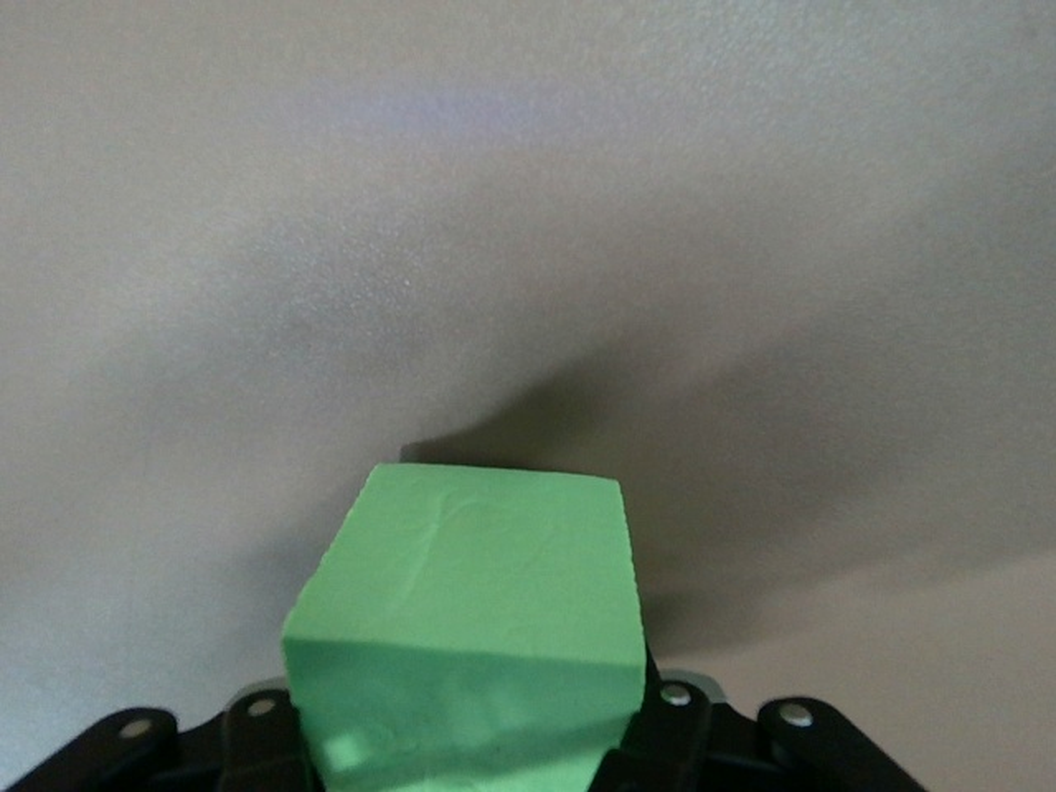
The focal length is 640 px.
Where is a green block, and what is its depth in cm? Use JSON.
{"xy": [464, 644], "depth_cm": 9.5}
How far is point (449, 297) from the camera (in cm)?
14.5
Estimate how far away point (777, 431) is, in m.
0.145
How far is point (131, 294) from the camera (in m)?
0.159
